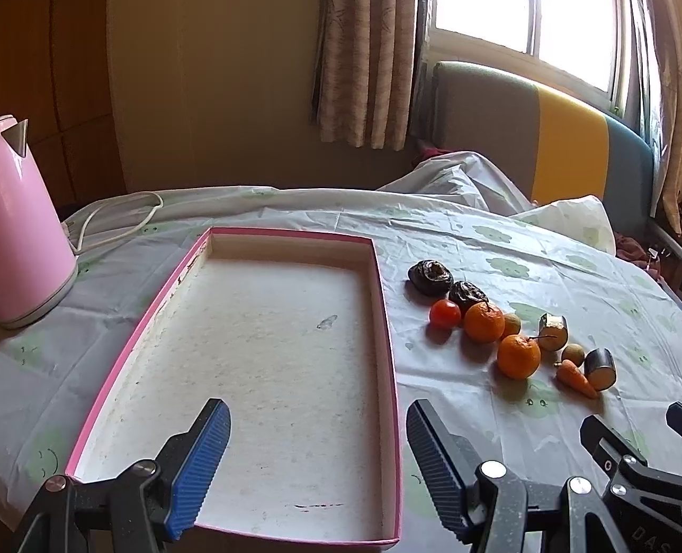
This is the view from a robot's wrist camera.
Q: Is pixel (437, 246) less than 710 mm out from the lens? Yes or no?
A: Yes.
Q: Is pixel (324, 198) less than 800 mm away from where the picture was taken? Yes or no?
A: Yes.
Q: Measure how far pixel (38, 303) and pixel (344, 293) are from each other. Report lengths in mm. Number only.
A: 349
